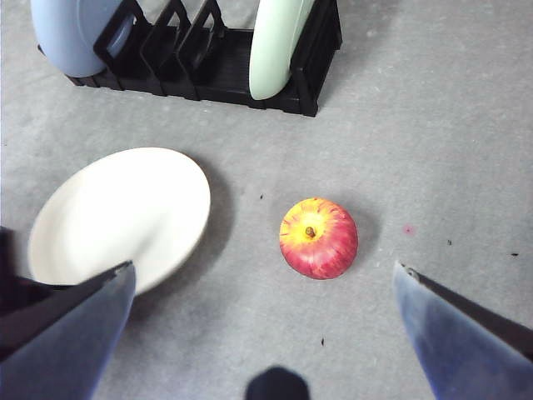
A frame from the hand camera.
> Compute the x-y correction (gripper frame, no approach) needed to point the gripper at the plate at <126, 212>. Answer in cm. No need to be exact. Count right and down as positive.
-18, 11
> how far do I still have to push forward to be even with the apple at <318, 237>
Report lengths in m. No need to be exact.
0.17
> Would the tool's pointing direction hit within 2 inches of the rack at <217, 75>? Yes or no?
no
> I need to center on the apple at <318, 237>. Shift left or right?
right
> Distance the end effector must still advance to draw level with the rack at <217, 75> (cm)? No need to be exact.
42
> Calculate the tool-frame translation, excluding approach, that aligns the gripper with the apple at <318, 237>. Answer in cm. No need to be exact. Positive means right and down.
4, 8
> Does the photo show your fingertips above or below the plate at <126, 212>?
below
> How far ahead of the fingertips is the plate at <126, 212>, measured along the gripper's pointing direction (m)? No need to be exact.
0.31
